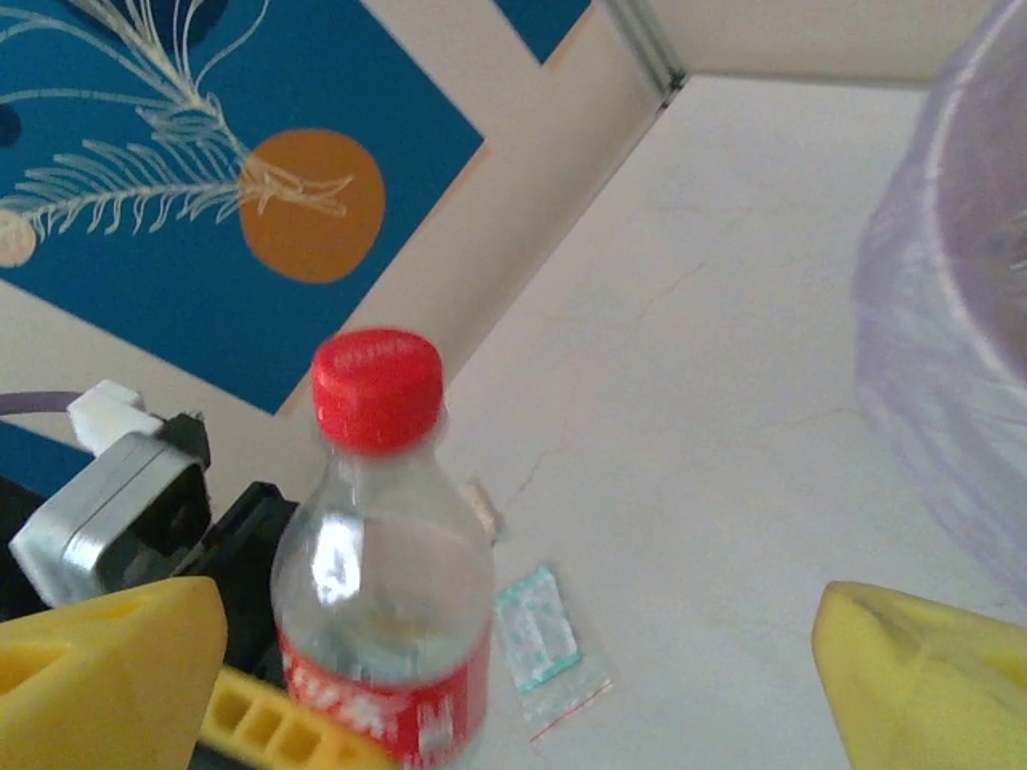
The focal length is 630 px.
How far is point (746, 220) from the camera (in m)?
0.609
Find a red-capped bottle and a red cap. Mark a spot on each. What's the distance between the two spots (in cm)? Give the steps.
Red-capped bottle: at (382, 576), depth: about 15.9 cm
Red cap: at (376, 376), depth: about 13.5 cm
Gap in the image plane: about 5.0 cm
Depth gap = 15.9 - 13.5 = 2.4 cm
Straight-line distance = sqrt(gap in the image plane^2 + depth gap^2) = sqrt(5.0^2 + 2.4^2) = 5.5 cm
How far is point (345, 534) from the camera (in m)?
0.156
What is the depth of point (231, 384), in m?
0.697
